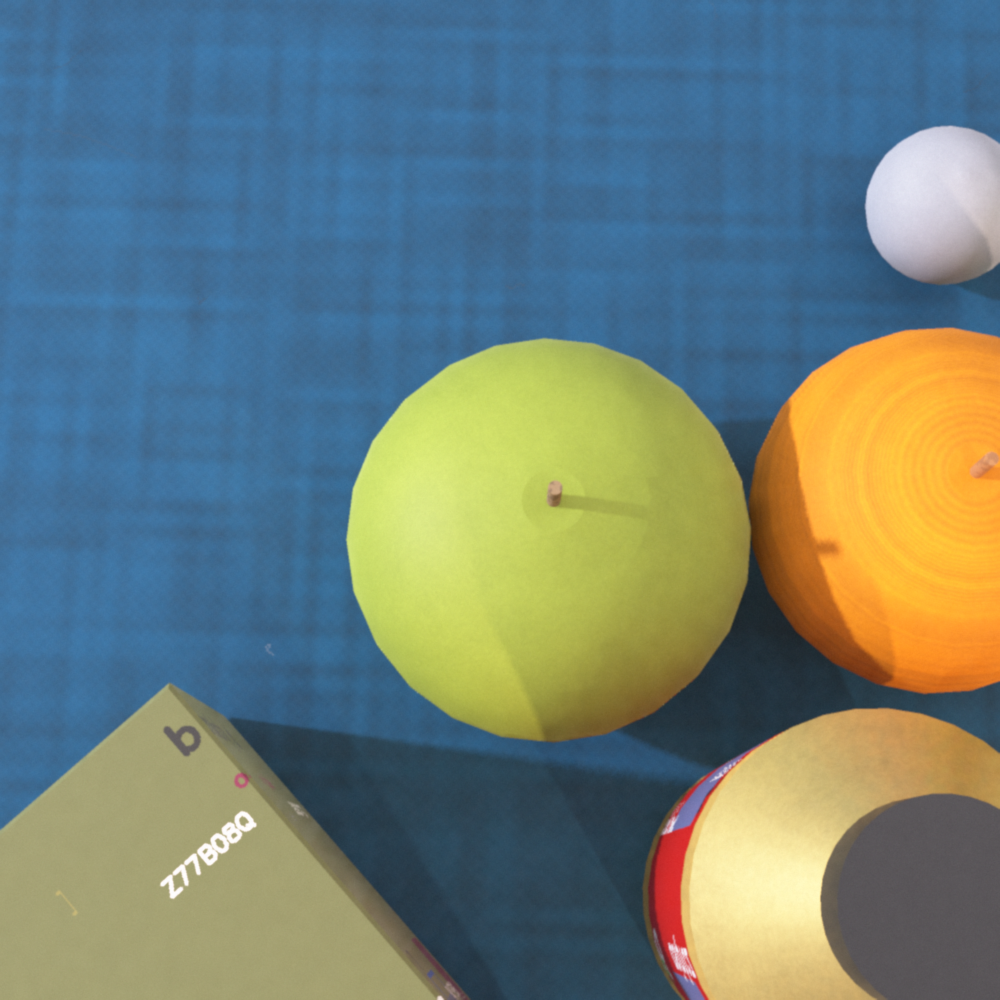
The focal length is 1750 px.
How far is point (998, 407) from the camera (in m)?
0.322
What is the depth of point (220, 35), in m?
0.409
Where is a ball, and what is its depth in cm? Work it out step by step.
Location: (938, 205)
Opposite edges: (932, 128), (932, 283)
Size in the image = 283 − 128 = 155 px
True size ≈ 3.3 cm
Distance = focal length × true size / size in the image = 1750 × 3.3 / 155 = 37.3 cm
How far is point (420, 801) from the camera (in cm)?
37.1
